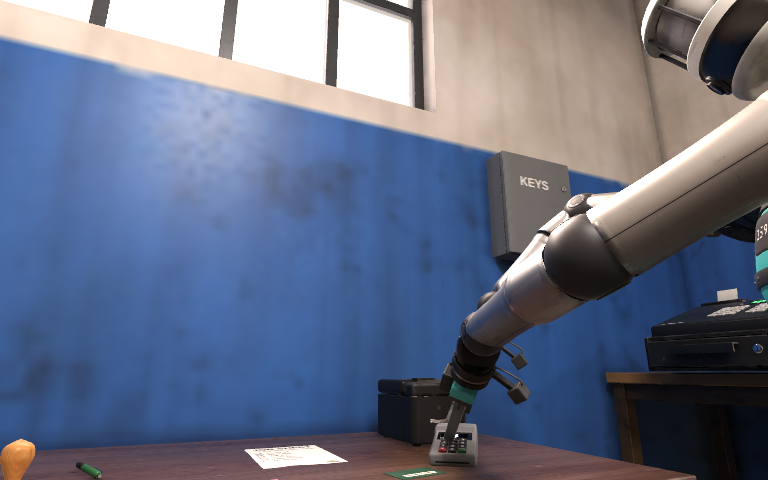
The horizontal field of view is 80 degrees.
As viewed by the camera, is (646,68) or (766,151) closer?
(766,151)

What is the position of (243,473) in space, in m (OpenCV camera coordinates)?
(-0.219, 0.364, 0.717)

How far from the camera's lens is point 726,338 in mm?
1151

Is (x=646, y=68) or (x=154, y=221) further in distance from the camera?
(x=646, y=68)

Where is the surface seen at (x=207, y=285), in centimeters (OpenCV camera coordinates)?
(-44.1, 11.4, 114.9)

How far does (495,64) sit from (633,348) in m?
1.20

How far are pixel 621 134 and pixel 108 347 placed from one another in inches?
80.98

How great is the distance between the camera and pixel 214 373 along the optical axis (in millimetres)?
1106

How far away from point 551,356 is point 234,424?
3.363ft

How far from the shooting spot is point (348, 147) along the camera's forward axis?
1.42 m

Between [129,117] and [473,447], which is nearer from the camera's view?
[473,447]

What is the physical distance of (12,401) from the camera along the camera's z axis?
93.7 cm

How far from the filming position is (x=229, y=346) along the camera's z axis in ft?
3.72

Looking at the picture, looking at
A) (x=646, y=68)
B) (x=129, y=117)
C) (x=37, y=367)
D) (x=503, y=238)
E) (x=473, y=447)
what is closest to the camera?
(x=473, y=447)

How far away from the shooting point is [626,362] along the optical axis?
168.5cm

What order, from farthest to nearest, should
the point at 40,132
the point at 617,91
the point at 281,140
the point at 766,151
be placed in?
1. the point at 617,91
2. the point at 281,140
3. the point at 40,132
4. the point at 766,151

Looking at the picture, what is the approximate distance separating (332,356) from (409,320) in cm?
25.8

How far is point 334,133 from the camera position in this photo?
1413mm

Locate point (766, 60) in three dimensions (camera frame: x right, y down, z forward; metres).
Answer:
(0.455, -0.213, 0.547)

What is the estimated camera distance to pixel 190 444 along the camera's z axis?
1.00 m

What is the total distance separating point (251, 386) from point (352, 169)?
67.9cm

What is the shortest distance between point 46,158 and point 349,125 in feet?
2.60

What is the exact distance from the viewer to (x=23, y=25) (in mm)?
1123
